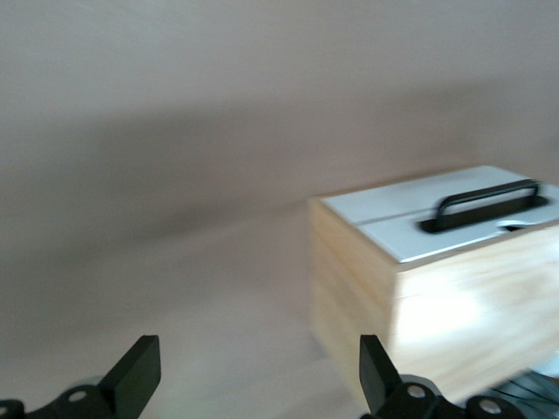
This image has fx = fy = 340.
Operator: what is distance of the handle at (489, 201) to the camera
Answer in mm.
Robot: 407 mm
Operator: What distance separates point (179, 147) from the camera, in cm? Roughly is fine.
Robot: 41 cm
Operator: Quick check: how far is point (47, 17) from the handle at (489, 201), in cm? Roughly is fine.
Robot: 51 cm
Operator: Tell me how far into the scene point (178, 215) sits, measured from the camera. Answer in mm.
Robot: 441 mm
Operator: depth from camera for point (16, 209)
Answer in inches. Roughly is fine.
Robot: 15 in
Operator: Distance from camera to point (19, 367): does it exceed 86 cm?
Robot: nope
